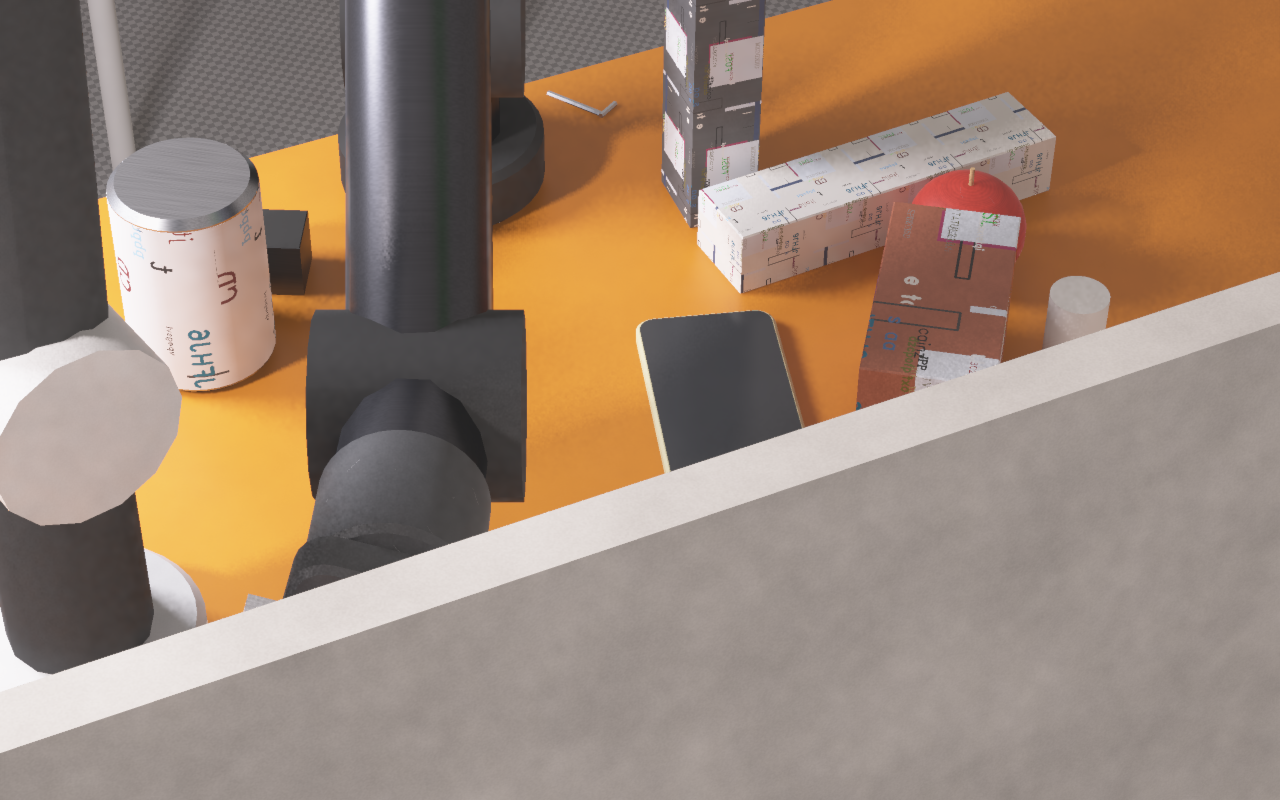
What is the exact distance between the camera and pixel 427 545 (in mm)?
1091

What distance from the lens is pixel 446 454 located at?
113.9 cm

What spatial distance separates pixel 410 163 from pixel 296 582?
0.739 feet

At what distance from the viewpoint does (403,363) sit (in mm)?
1187

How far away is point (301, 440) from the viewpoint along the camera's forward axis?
1.358m

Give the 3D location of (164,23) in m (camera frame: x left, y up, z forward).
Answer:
(0.568, 0.450, 3.279)

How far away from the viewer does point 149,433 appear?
111.3 cm

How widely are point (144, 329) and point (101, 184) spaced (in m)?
1.729

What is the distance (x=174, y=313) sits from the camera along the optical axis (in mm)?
1345

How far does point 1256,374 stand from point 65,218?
1.516 ft

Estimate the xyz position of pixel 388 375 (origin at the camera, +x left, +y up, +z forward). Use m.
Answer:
(0.108, 0.011, 1.185)

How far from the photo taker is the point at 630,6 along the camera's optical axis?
10.874 feet

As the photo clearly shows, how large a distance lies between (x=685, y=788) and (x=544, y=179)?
2.417 ft

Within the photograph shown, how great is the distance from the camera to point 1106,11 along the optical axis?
1.647m

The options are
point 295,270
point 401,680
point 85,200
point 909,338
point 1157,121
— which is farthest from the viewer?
point 1157,121

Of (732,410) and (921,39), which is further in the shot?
(921,39)

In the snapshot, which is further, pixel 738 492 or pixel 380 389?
pixel 380 389
